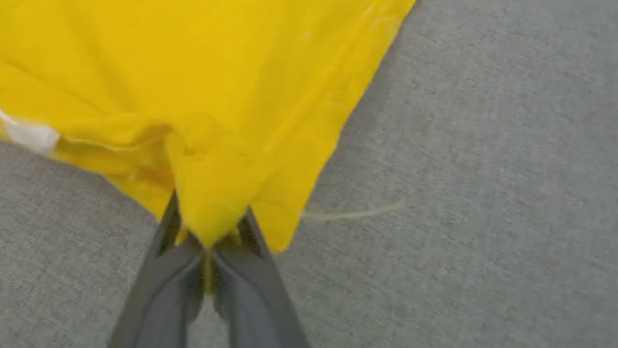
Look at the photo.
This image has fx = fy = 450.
For pixel (309, 271) and pixel (522, 142), which is farther from the camera? Reply in plain English.
From the camera's viewpoint, the farther of pixel (309, 271) and pixel (522, 142) is pixel (522, 142).
Quick one: pixel (611, 197) or pixel (99, 112), which is farther out from the camera? Reply in plain English.
In this photo, of pixel (99, 112) and pixel (611, 197), the more distant one is pixel (611, 197).
Work out how far pixel (611, 197) is from pixel (497, 237). Report lengths in metres. Reply in plain English.
The distance separating pixel (611, 197) and pixel (497, 237) is roughly 0.052 m.
What depth does the camera see pixel (497, 237) at (metres)? Reply in plain English.
In this image, the depth of pixel (497, 237) is roughly 0.172 m.
Where along the depth axis is pixel (355, 282), counting from the camera (metres)? Reply in plain English.
In camera coordinates, pixel (355, 282) has a depth of 0.153 m.
How much distance separates the camera from pixel (378, 241) (metres)? Reply in plain English.
The depth of pixel (378, 241) is 0.161 m.
